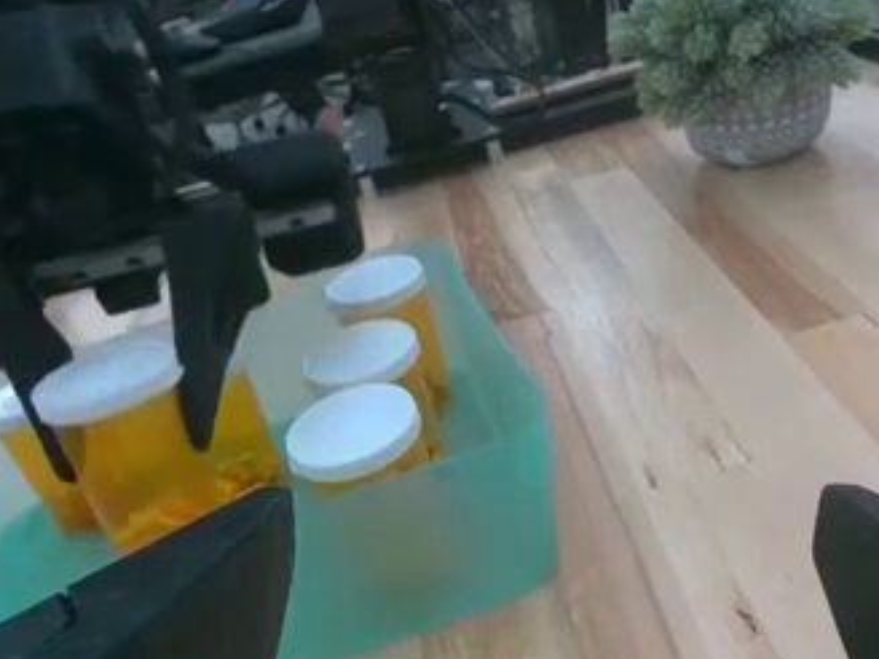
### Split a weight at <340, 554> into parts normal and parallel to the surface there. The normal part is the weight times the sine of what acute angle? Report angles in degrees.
About 9°.

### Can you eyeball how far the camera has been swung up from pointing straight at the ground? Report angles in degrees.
About 63°.

